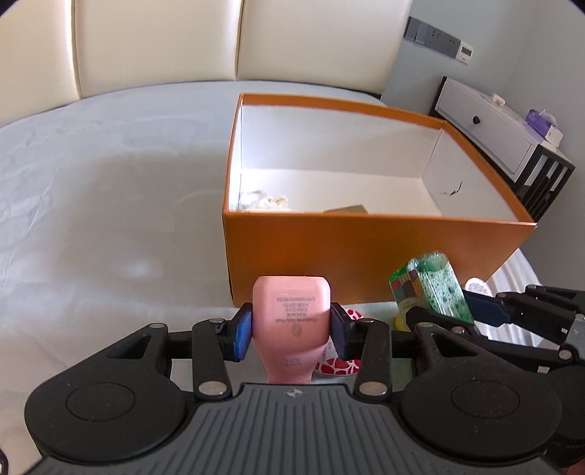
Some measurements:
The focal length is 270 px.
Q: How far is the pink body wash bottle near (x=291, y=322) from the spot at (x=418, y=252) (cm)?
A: 12.2
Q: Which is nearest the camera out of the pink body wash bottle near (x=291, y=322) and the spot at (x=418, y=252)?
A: pink body wash bottle near (x=291, y=322)
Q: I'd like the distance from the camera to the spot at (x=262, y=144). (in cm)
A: 33.9
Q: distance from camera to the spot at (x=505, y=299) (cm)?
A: 13.3
